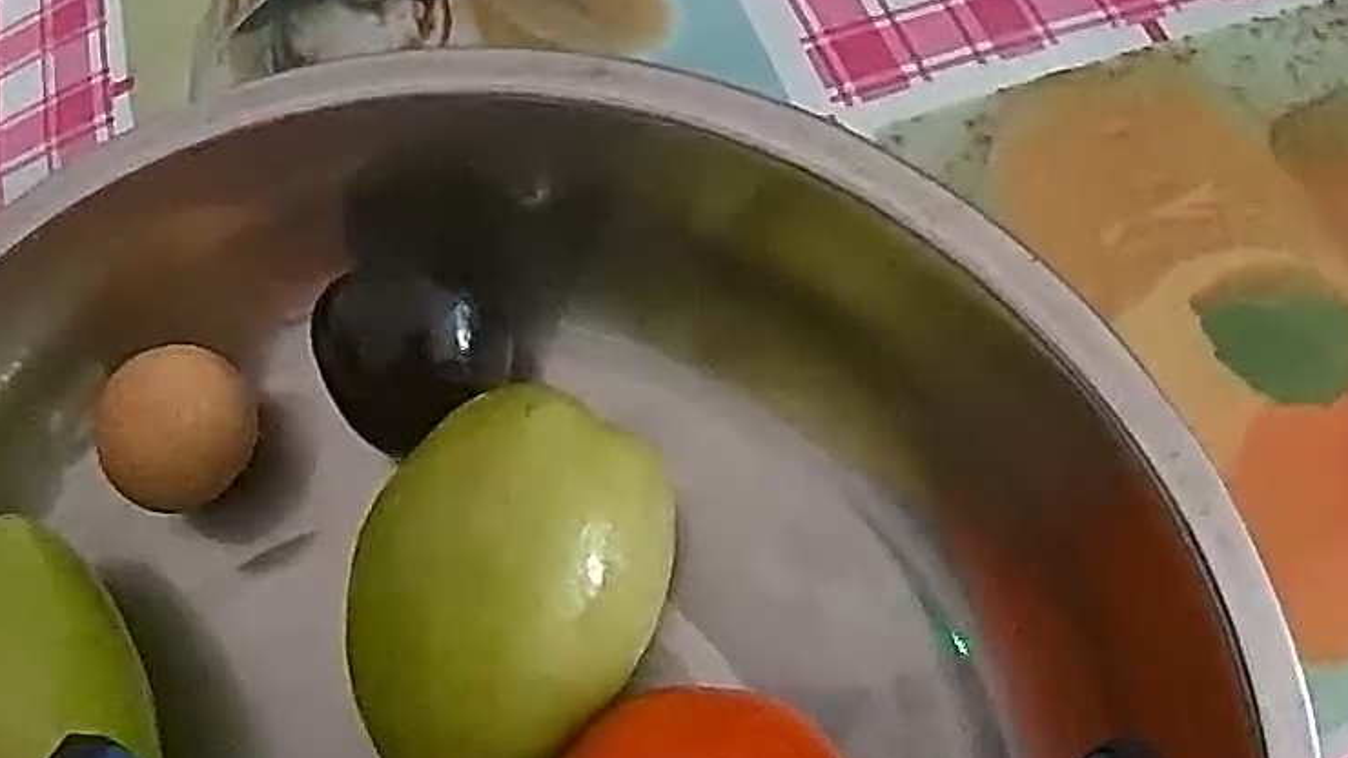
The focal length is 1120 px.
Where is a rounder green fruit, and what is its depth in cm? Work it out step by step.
Position in the image: (518, 556)
Edge pixels: (365, 722), (646, 441)
Size in the image = sqrt((646 - 365)**2 + (722 - 441)**2) = 397 px
Real size ~ 4.9 cm
Distance = focal length * real size / size in the image = 1120 * 4.9 / 397 = 13.8 cm
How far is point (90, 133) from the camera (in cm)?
19.9
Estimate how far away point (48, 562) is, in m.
0.149
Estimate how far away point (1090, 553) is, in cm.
13.1
